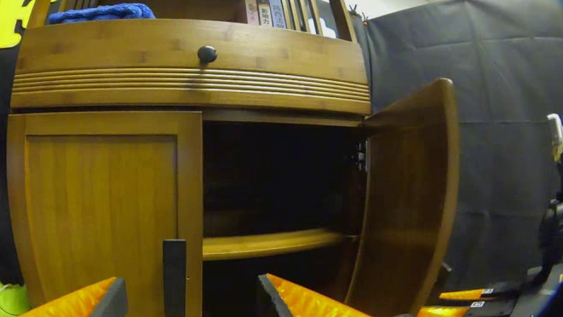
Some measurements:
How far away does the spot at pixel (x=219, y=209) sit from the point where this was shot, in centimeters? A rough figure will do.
65
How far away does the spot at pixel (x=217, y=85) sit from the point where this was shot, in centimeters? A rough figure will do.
36
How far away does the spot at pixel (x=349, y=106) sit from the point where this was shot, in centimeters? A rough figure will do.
44
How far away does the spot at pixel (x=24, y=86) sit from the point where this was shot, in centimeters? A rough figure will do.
24
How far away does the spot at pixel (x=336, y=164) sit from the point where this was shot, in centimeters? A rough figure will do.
53
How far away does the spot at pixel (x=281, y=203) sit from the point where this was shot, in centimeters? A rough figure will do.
76
